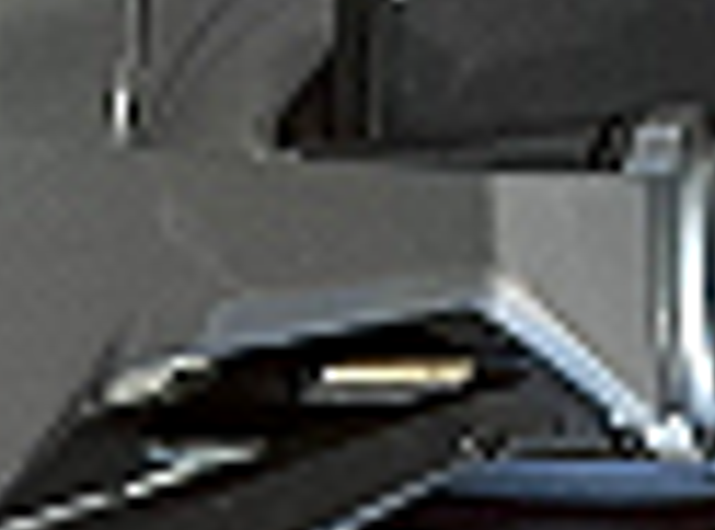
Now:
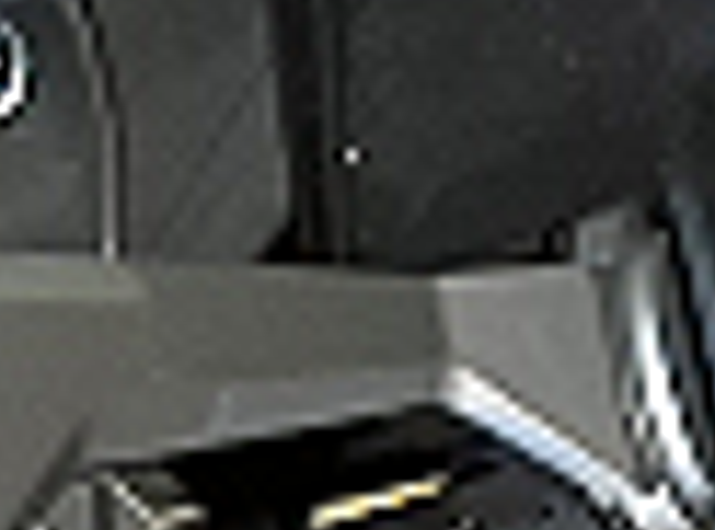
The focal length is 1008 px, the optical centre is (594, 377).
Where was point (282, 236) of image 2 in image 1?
[319, 73]
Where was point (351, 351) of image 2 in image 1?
[398, 255]
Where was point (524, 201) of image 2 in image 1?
[581, 75]
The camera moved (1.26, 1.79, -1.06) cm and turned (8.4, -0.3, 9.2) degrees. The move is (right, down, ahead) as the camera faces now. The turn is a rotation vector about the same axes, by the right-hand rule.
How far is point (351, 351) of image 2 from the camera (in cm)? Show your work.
Same point in image 1: (398, 255)
Lens distortion: small
With the camera's turn undone = (398, 255) rotated by (-8.4, 0.3, -9.2) degrees = (399, 435)
Shift in y = 435 - 351 = 84 px
Pixels from centre = 435 - 377 = 58 px
Depth = (focal length * move down - pixels from centre * move ahead) / shift = (1008 * 1.79 - 58 * (-1.06)) / 84 = (1804.32 - (-61.48)) / 84 = 1865.8 / 84 = 22.2 cm
